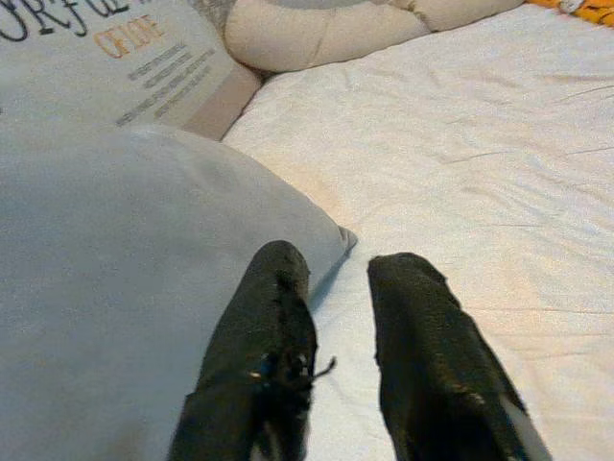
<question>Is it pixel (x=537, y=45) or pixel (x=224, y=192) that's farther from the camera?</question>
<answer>pixel (x=537, y=45)</answer>
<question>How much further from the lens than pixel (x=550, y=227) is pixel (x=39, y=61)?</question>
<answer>~10.2 cm</answer>
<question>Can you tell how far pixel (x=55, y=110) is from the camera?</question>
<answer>~44.0 cm</answer>
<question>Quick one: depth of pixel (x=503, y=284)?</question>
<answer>~30.6 cm</answer>
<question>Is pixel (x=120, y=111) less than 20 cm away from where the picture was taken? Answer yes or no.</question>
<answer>no</answer>
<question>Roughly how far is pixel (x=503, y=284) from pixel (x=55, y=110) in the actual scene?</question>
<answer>~49.8 cm</answer>
